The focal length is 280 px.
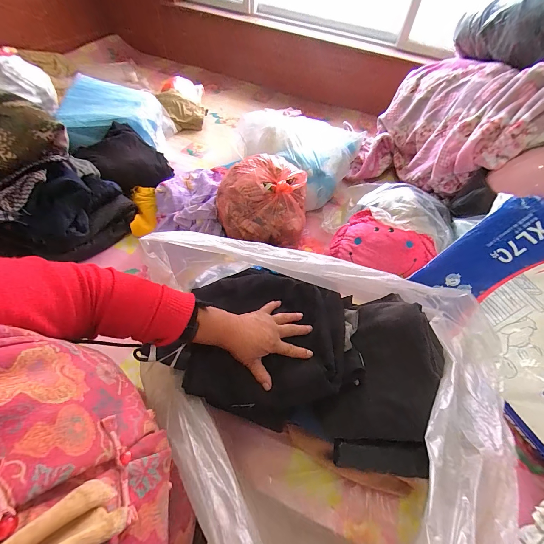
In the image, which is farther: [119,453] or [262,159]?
[262,159]

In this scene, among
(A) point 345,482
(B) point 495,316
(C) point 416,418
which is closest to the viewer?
(C) point 416,418

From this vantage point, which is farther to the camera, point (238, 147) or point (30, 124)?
point (238, 147)

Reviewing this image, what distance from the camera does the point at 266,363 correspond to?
1.562 ft

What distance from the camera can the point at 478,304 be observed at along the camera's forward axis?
0.634 metres

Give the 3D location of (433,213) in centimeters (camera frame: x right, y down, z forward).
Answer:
(51.6, -18.8, 86.1)

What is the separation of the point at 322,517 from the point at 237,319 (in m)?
0.392

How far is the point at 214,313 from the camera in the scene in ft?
1.445

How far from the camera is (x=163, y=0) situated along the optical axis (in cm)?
163.8

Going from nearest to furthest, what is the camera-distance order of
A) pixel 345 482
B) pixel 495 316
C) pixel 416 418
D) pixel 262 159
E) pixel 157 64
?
1. pixel 416 418
2. pixel 345 482
3. pixel 495 316
4. pixel 262 159
5. pixel 157 64

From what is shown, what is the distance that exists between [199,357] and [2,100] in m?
0.856

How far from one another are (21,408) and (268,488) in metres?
0.460

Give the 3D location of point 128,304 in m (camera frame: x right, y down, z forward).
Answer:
(-0.188, 0.042, 0.375)

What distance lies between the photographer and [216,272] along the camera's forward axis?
0.556 metres

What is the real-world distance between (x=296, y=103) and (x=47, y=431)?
186.5cm

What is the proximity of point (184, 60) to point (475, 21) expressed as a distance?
1855 mm

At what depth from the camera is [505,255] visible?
0.615 m

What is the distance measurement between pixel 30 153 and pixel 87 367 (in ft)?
2.203

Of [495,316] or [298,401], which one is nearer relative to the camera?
[298,401]

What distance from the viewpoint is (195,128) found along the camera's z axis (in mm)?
1384

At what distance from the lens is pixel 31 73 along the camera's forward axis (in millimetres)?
1107

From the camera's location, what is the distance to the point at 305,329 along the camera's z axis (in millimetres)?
527

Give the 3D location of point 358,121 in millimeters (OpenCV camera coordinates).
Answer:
(525, -909, 1624)
